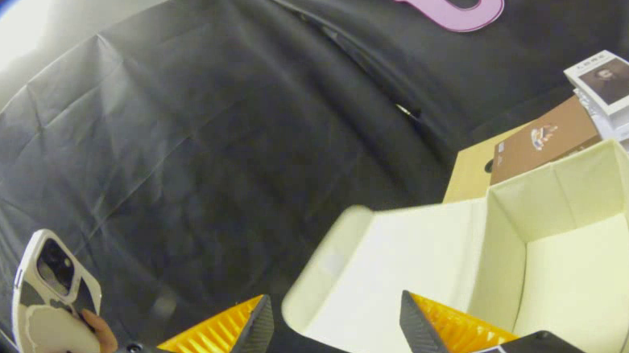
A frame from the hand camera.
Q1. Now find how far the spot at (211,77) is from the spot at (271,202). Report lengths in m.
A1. 0.434

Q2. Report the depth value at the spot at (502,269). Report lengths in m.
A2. 0.246

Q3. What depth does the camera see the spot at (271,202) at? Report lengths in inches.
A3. 25.1

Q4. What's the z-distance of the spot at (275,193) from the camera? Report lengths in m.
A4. 0.651

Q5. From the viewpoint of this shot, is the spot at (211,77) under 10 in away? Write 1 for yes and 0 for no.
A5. 0

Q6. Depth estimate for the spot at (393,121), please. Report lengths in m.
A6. 0.873

